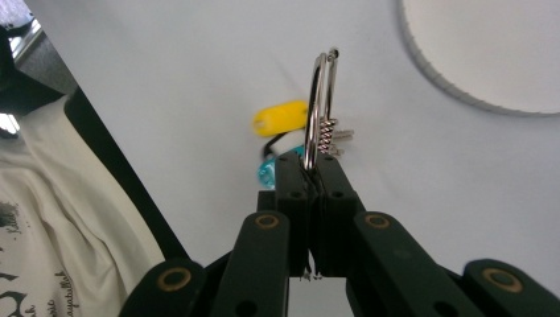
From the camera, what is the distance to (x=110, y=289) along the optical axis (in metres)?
0.318

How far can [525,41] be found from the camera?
0.174 meters

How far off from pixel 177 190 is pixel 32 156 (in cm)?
24.5

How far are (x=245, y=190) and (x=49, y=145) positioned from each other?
0.290 metres

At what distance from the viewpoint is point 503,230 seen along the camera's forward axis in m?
0.190

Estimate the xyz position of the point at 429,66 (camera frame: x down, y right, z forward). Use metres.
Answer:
(-0.060, 0.099, 0.187)

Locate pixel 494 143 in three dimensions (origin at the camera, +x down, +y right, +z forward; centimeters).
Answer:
(-1.0, 14.2, 18.9)

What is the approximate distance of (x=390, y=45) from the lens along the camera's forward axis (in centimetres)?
20.2

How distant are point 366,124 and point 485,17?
9.6 centimetres

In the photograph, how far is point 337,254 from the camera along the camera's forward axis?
0.080 m

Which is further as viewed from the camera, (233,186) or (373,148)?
(233,186)

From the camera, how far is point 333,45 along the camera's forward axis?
8.37 inches

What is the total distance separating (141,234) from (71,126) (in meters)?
0.160

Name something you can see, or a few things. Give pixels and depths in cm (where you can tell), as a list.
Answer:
- yellow tag [281, 118]: 21.9 cm
- teal tag [267, 175]: 22.6 cm
- metal ring [317, 112]

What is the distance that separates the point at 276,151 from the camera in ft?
0.737

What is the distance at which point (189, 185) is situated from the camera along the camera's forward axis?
0.818 feet

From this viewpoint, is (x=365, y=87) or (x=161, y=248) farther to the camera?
(x=161, y=248)

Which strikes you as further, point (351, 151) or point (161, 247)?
point (161, 247)
